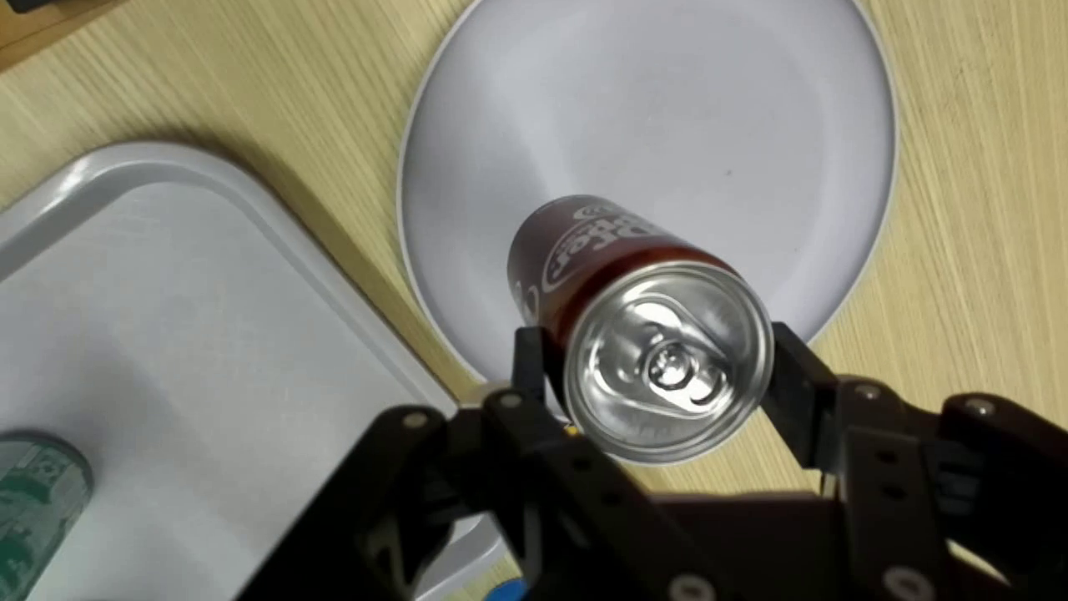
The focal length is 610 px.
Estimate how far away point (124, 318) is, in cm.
29.4
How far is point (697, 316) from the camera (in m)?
0.150
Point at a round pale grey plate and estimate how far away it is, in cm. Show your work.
Location: (698, 109)
Opposite edges: (398, 189), (890, 189)
Apparent span = 890 − 398 = 492 px
Actual span ≈ 26.6 cm
Depth = focal length × actual span / apparent span = 610 × 26.6 / 492 = 33.0 cm
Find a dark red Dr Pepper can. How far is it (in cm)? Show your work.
Location: (651, 314)
Opposite edges: (563, 356), (739, 277)
Apparent span = √((739 − 563)² + (356 − 277)²) = 193 px
Actual span ≈ 4.7 cm
Depth = focal length × actual span / apparent span = 610 × 4.7 / 193 = 14.9 cm
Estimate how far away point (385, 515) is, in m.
0.095
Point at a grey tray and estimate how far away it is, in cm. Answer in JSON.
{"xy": [202, 357], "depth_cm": 30.8}
